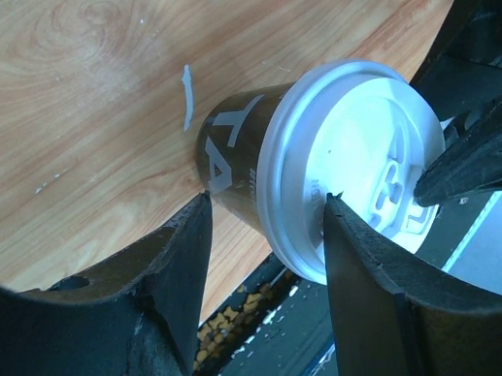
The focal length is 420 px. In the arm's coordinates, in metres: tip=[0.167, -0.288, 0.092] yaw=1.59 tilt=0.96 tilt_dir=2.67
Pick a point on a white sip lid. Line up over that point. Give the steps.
White sip lid: at (352, 141)
Going straight down, the gripper lands at: (266, 204)
Gap right in the image ≈ 0.027 m
Gap up in the image ≈ 0.022 m
Image right, in the arm's axes = (cos(yaw), sin(yaw)) = (cos(1.59), sin(1.59)) = (-0.019, 1.000)
Image up, in the arm's axes = (-sin(yaw), cos(yaw)) = (-1.000, -0.019)
Move = gap right × image right + gap up × image up = 0.027 × (-0.019, 1.000) + 0.022 × (-1.000, -0.019) = (-0.023, 0.027) m
Goal = tip + move = (0.167, -0.288) + (-0.023, 0.027) = (0.144, -0.261) m
Length of the move = √((-0.023)² + 0.027²) = 0.035 m
Lined up before moving (within 0.02 m)? 0.035 ≥ 0.02, so no
